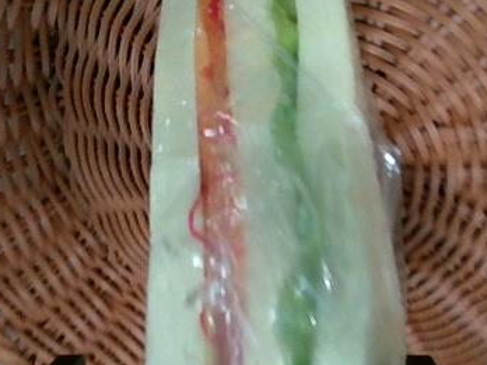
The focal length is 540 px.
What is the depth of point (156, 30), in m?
0.176
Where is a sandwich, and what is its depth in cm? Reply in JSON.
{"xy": [274, 311], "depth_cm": 11.1}
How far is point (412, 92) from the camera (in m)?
0.171
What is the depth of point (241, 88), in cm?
12.8
